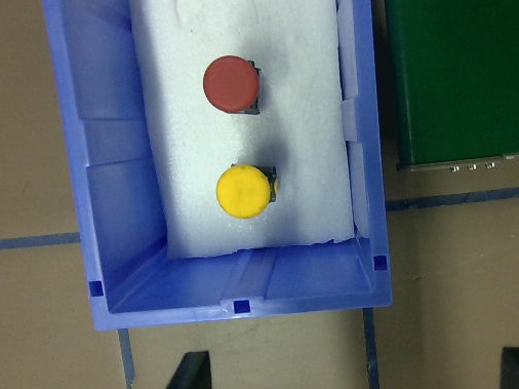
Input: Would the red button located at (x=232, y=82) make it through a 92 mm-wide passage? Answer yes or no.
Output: Yes
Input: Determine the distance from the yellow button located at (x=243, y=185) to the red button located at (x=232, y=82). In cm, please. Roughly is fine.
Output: 7 cm
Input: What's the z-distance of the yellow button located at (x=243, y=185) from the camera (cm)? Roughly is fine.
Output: 34 cm
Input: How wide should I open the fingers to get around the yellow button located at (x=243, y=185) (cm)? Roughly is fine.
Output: 4 cm
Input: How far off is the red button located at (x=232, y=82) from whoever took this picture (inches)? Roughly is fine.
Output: 13 in
